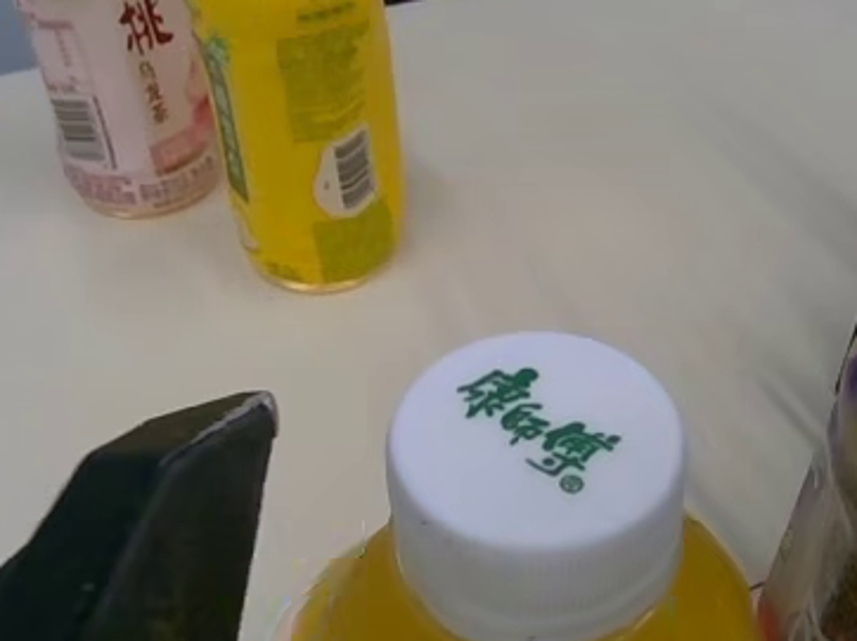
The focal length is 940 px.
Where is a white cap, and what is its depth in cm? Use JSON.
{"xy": [536, 448], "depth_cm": 9.5}
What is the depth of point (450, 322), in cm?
33.4
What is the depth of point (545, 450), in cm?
9.5
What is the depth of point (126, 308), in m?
0.336
